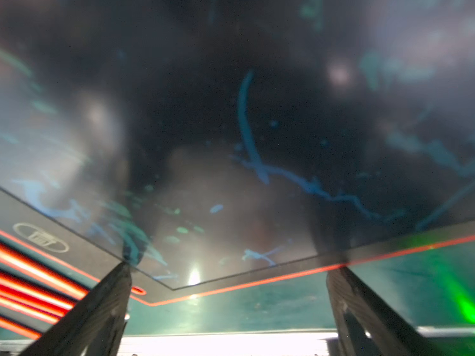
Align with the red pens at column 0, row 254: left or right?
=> left
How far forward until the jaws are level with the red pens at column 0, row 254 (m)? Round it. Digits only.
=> 0.01
